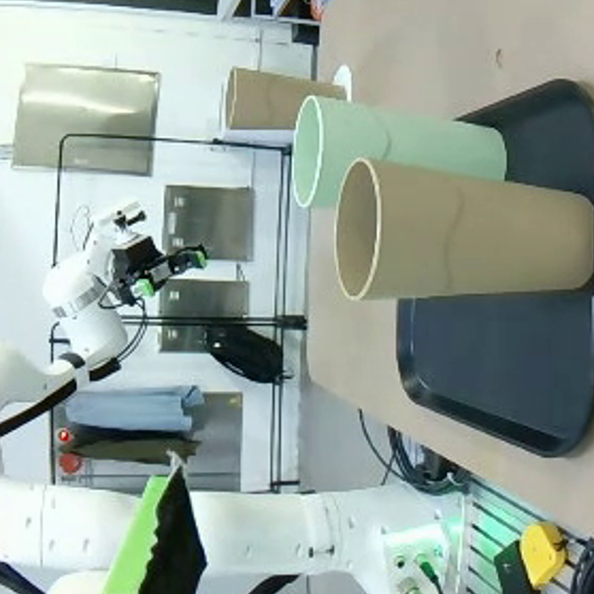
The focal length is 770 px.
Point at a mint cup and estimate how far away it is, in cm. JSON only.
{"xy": [337, 135], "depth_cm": 54.5}
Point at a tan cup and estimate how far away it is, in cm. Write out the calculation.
Location: (418, 231)
Edge pixels: (465, 177), (465, 292)
Size in the image = 292 − 177 = 115 px
Real size ≈ 6.9 cm
Distance = focal length × real size / size in the image = 770 × 6.9 / 115 = 46.2 cm
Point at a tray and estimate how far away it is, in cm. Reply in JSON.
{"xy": [507, 365], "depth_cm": 60.2}
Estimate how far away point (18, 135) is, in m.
3.876
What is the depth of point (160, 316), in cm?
415.3
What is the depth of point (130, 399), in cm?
395.4
